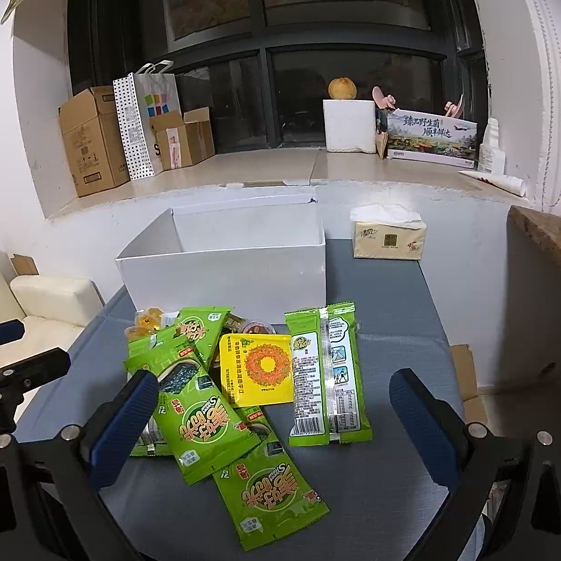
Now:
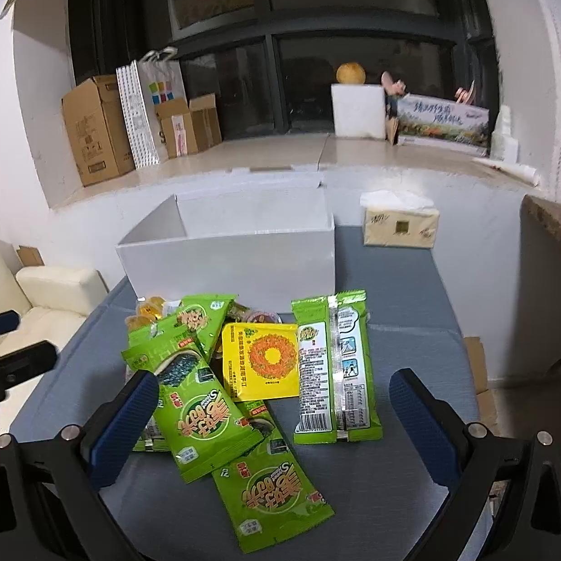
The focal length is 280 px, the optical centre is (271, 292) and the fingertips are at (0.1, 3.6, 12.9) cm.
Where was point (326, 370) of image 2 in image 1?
[318, 377]
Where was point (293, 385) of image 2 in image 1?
[288, 392]
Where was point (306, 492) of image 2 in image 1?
[302, 491]
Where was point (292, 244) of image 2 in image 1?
[285, 259]
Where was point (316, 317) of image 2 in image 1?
[308, 328]
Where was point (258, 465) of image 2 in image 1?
[256, 466]
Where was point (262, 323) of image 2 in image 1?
[257, 333]
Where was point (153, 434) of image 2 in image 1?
[155, 439]
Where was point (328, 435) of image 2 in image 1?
[321, 437]
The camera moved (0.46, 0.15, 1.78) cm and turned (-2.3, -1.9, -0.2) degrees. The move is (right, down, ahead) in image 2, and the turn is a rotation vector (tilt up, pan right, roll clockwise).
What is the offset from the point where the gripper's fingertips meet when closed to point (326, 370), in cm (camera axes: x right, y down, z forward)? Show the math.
Same point in image 1: (318, 377)
Lens distortion: small
Without the rotation = (318, 377) rotated by (2.3, 1.9, 0.2) degrees = (327, 366)
Disparity in y = 366 - 370 = -4 px, too small to triangulate
Depth by eye ≈ 24.6 cm
Right of the camera ≈ 5.1 cm
Down from the camera ≈ 7.2 cm
From the fingertips = (right, down, depth) - fingertips = (5.1, 7.2, 24.6) - (0.1, 3.6, 12.9) = (5.0, 3.6, 11.7) cm
Is that point where the fingertips would close? no
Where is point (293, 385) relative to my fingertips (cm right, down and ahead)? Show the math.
Same point in image 1: (288, 392)
Lens distortion: small
Without the rotation = (288, 392) rotated by (2.3, 1.9, 0.2) degrees = (297, 380)
Disparity in y = 380 - 385 = -5 px, too small to triangulate
Depth by eye ≈ 26.7 cm
Right of the camera ≈ 2.3 cm
Down from the camera ≈ 9.3 cm
From the fingertips = (right, down, depth) - fingertips = (2.3, 9.3, 26.7) - (0.1, 3.6, 12.9) = (2.2, 5.7, 13.8) cm
Is that point where the fingertips would close? no
